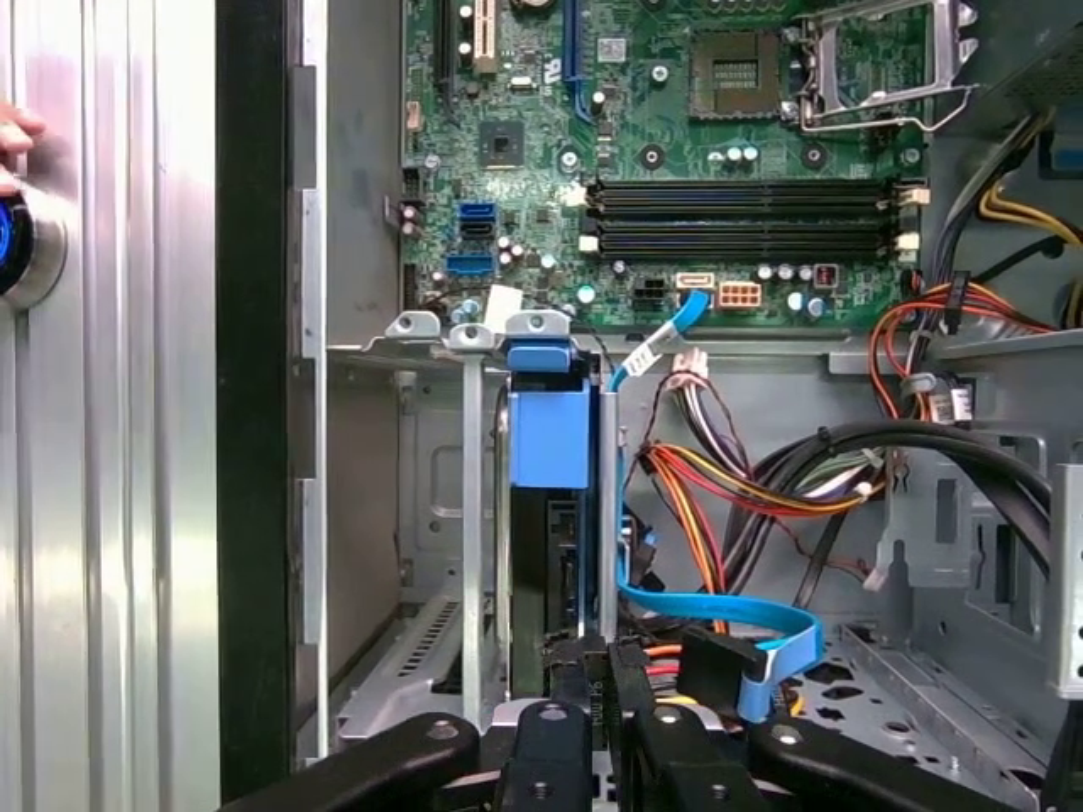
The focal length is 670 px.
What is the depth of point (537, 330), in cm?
18.0
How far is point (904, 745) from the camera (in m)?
0.226
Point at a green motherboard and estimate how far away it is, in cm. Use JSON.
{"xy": [599, 148], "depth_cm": 31.8}
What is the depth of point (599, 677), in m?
0.148
